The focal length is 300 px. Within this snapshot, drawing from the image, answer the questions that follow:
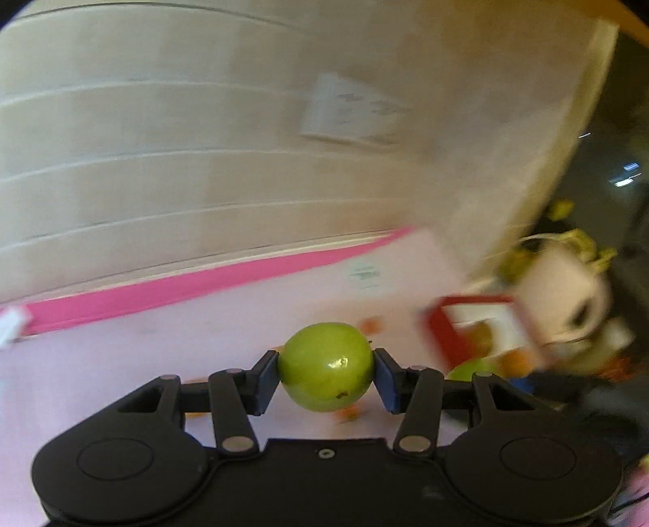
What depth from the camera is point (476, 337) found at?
448mm

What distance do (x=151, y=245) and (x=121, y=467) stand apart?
1.057 feet

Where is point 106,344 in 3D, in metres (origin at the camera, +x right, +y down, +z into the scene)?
(-0.238, 0.069, 0.261)

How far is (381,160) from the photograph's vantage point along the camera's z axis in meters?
0.454

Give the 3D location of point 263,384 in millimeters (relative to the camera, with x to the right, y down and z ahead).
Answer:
(-24, 40, 112)

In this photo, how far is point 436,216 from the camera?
56.7cm

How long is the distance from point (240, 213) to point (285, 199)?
0.215 ft

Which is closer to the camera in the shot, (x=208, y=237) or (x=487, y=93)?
(x=208, y=237)

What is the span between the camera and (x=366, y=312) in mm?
448

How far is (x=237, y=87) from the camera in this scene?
247 mm

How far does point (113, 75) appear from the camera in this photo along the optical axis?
16.1 cm

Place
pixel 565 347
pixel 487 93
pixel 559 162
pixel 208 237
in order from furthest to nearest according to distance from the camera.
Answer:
pixel 565 347, pixel 559 162, pixel 487 93, pixel 208 237

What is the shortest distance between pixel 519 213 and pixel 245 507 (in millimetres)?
592

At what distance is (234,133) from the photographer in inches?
11.15

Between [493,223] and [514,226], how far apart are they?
6.9cm

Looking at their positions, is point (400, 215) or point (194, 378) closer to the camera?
point (194, 378)

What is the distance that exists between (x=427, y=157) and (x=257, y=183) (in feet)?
1.144

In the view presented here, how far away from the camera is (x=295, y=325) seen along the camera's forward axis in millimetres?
384

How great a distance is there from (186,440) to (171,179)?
0.291 m

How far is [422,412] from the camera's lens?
7.3cm

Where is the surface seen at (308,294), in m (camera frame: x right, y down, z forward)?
(-0.023, 0.019, 0.429)

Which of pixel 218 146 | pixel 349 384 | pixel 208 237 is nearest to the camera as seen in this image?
pixel 349 384
